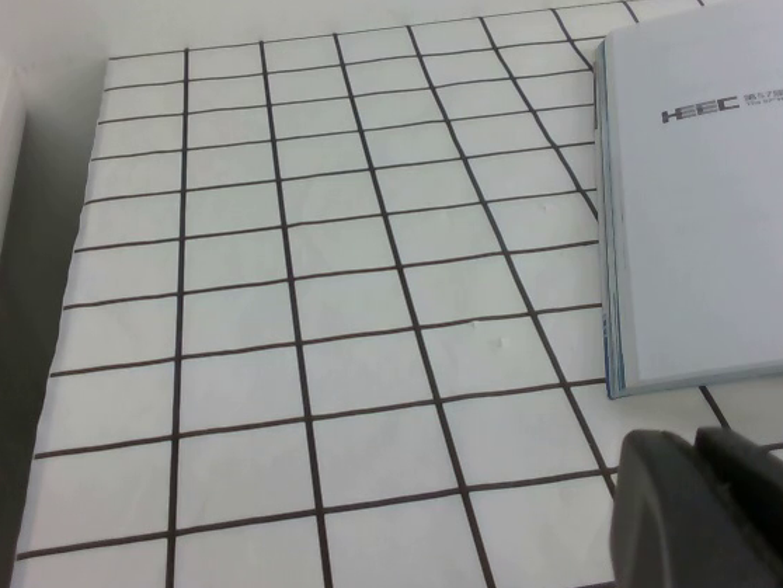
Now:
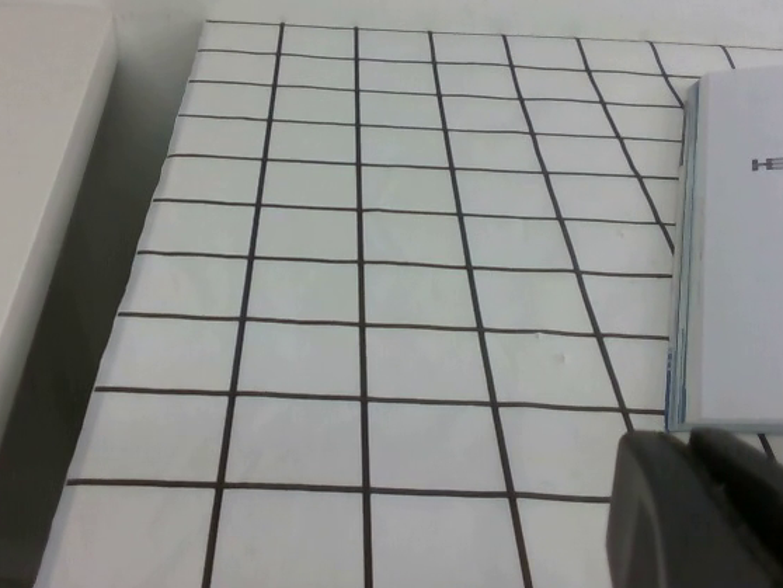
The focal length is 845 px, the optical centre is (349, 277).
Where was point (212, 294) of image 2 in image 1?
[144, 337]
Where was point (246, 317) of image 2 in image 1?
[181, 356]
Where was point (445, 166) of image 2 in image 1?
[365, 167]
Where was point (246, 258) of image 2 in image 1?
[175, 295]
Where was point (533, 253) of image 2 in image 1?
[461, 241]
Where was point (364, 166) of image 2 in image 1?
[284, 181]
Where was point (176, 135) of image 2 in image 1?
[91, 181]
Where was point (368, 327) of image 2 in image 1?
[305, 345]
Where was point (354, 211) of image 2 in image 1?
[279, 228]
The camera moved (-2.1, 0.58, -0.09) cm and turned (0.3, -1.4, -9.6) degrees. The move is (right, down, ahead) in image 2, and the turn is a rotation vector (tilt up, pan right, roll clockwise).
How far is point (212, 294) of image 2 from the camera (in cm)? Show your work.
Match in image 1: (144, 337)
Lens distortion: small
Without the rotation = (144, 337) rotated by (-0.3, 1.4, 9.6) degrees = (158, 308)
Parallax in x = 158 - 212 = -54 px
Pixels from centre = 158 - 349 = -191 px
Depth = (focal length * move right - pixels from centre * move ahead) / parallax = (845 * (-2.1) - (-191) * (-0.09)) / (-54) = (-1774.5 - 17.19) / (-54) = -1791.69 / (-54) = 33.2 cm
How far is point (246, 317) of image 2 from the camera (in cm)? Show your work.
Match in image 1: (181, 356)
Lens distortion: small
Without the rotation = (181, 356) rotated by (-0.3, 1.4, 9.6) degrees = (191, 333)
Parallax in x = 191 - 246 = -55 px
Pixels from centre = 191 - 349 = -158 px
Depth = (focal length * move right - pixels from centre * move ahead) / parallax = (845 * (-2.1) - (-158) * (-0.09)) / (-55) = (-1774.5 - 14.22) / (-55) = -1788.72 / (-55) = 32.5 cm
